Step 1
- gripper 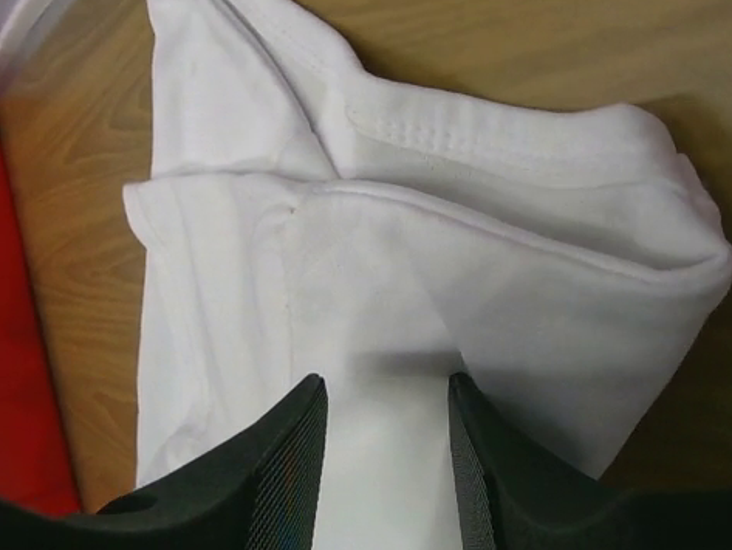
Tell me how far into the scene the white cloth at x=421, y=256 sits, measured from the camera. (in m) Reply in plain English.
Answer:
It's roughly 0.137 m from the lens.
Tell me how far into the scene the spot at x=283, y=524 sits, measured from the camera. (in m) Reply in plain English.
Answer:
The spot at x=283, y=524 sits about 0.098 m away.
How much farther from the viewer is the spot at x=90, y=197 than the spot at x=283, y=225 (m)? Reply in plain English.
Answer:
Around 0.185 m deeper.
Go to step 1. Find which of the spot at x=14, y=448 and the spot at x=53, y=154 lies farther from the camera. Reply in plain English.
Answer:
The spot at x=14, y=448 is the more distant one.
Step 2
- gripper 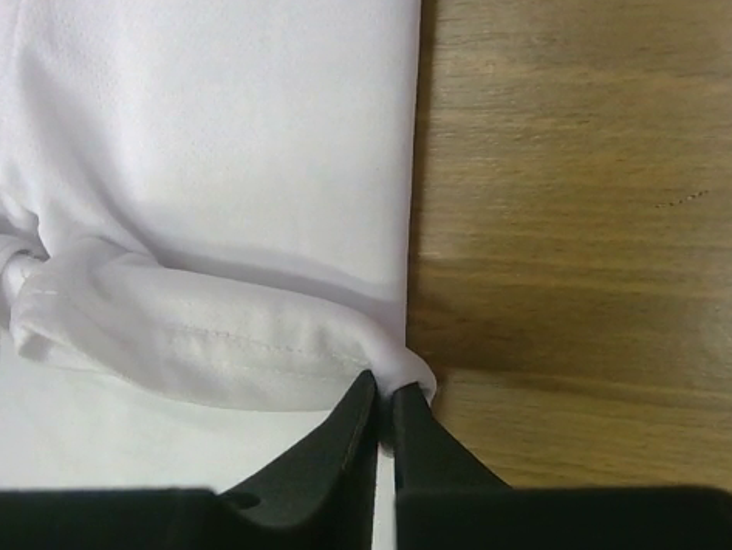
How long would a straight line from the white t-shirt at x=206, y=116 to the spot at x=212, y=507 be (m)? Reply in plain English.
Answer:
Straight line: 0.131 m.
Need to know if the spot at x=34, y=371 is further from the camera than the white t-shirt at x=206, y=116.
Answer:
yes
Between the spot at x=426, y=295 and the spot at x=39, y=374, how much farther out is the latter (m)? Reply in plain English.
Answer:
Approximately 0.056 m.
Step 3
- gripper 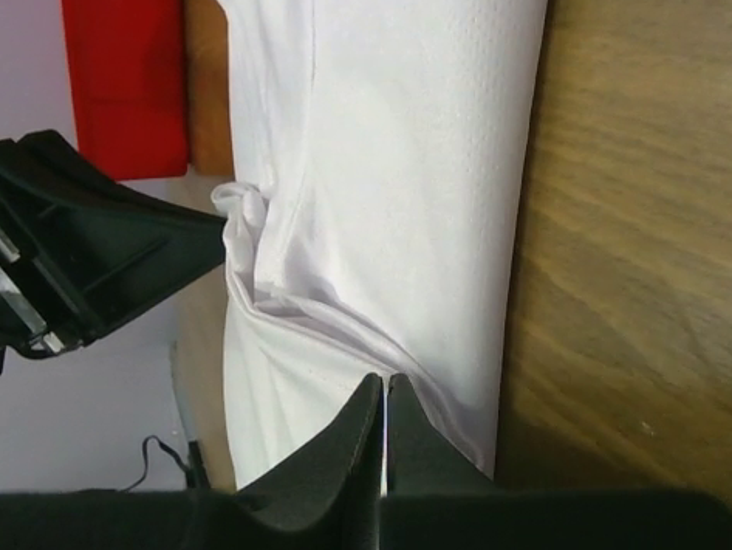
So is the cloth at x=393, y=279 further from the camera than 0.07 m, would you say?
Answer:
yes
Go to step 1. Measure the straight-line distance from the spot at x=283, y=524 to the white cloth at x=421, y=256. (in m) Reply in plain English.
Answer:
I'd say 0.065 m.
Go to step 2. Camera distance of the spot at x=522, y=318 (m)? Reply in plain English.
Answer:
I'd estimate 0.145 m.
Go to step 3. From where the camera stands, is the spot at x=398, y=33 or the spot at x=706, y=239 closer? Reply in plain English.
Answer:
Should be the spot at x=706, y=239.
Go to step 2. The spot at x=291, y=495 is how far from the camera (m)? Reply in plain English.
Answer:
Around 0.077 m.
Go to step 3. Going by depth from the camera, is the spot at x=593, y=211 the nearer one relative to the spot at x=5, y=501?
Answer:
no
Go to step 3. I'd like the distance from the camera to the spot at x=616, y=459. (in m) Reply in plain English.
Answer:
About 0.091 m.
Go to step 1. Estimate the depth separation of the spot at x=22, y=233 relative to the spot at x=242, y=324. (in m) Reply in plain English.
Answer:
My estimate is 0.322 m.
